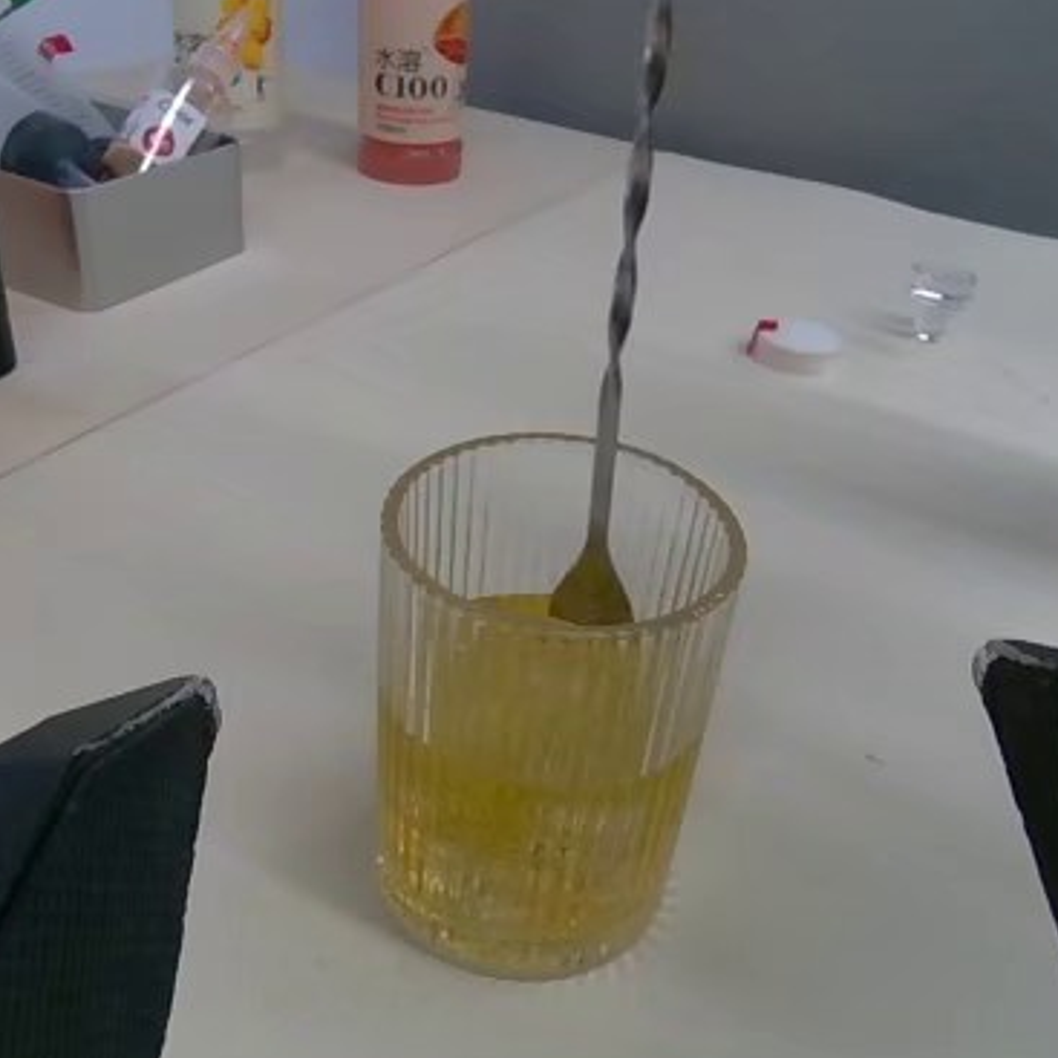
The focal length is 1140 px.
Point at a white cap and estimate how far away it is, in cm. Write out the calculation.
Pixel: (794, 347)
Endpoints: (748, 347), (840, 347)
Apparent span = 840 - 748 = 92 px
Actual span ≈ 4.1 cm
Distance = focal length * actual span / apparent span = 1140 * 4.1 / 92 = 50.8 cm
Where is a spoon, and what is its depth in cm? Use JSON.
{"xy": [589, 601], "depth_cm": 24.4}
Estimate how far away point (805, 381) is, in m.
0.48
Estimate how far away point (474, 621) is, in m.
0.19
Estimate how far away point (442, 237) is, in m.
0.59
